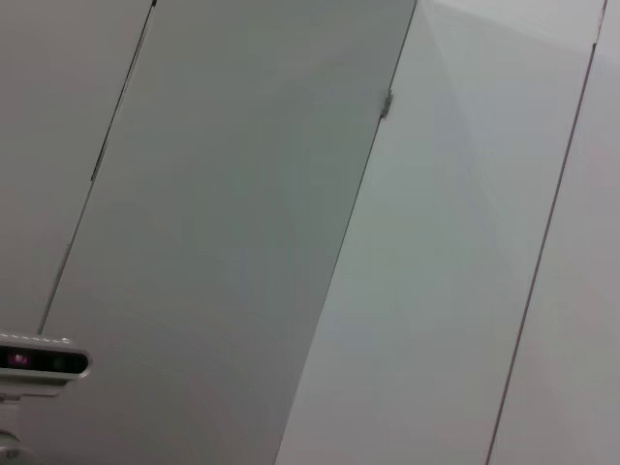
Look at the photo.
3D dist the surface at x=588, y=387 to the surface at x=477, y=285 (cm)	19
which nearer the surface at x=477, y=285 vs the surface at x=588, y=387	surface at x=588, y=387
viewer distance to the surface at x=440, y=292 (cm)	79
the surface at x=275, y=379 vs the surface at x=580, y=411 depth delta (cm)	34
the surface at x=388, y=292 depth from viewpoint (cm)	86
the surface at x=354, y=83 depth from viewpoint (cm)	98
